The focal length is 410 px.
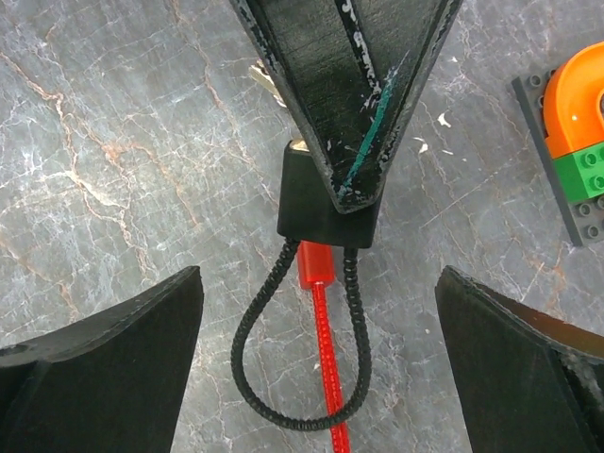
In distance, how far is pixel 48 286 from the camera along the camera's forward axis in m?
0.24

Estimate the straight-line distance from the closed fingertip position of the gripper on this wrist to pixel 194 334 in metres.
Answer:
0.05

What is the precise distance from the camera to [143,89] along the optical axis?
25.9 cm

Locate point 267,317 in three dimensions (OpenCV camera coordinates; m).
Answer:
(-0.021, 0.056, 0.253)

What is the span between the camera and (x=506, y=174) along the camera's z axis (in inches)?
10.95

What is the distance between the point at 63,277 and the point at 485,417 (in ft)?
0.77

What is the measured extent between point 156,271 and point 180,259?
1.6 cm

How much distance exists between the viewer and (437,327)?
0.26 m

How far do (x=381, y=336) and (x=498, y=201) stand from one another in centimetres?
12.4

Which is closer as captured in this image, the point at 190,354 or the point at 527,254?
the point at 190,354

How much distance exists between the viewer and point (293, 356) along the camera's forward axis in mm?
252

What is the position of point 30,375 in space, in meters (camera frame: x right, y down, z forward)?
(-0.041, 0.022, 0.063)

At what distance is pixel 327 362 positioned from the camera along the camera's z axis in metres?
0.20

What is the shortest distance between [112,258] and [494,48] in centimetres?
29.4

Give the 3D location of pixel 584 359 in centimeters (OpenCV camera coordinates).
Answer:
(4.7, 2.2, 6.5)

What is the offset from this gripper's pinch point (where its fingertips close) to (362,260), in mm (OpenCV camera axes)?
(33, 4, 113)

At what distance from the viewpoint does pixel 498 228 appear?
27.3 centimetres

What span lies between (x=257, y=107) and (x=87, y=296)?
0.15 m

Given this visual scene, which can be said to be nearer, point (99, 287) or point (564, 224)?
point (99, 287)

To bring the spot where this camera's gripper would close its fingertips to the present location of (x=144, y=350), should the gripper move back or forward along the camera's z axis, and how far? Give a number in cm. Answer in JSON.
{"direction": "back", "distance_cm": 4.7}

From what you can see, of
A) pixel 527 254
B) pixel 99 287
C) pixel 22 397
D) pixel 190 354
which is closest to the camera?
pixel 22 397

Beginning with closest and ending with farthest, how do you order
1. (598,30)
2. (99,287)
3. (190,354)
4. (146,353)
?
(146,353)
(190,354)
(99,287)
(598,30)

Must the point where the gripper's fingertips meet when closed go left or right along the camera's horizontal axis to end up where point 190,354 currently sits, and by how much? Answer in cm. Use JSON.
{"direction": "left", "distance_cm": 4.3}

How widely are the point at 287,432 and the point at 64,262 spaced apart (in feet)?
0.55

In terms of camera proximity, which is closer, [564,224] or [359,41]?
[359,41]

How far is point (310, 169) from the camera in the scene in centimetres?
13.8

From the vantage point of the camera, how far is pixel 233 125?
0.26 meters
